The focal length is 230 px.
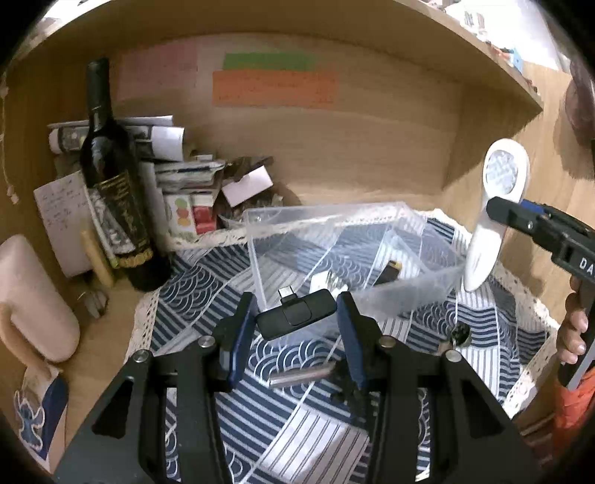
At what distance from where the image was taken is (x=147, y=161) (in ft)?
0.723

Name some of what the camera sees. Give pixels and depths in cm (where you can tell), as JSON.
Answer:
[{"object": "blue-and-white patterned cloth", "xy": [304, 439]}, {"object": "black adapter", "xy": [296, 316], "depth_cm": 11.3}, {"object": "clear plastic box", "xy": [346, 245]}, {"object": "metal cylinder", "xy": [301, 374], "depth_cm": 18.7}, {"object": "dark wine bottle", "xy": [111, 178], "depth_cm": 16.4}]

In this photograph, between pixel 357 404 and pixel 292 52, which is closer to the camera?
pixel 357 404

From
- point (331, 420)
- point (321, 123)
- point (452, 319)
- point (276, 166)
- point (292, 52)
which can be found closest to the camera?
point (331, 420)

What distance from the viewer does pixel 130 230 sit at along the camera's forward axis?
0.204 metres

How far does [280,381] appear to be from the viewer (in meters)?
0.179

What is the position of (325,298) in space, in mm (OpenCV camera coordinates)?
(15, 31, 119)

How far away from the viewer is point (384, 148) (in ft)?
1.346

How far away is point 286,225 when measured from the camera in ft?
1.149

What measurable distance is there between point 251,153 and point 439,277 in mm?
344

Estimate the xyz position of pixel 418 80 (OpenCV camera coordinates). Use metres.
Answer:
(0.242, -0.319, 0.323)

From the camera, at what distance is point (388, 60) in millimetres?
295

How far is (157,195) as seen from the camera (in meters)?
0.245

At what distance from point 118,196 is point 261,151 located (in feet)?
0.834

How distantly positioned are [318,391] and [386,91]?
1.546 ft

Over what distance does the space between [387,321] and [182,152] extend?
328 millimetres

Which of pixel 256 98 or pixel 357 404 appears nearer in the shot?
pixel 357 404
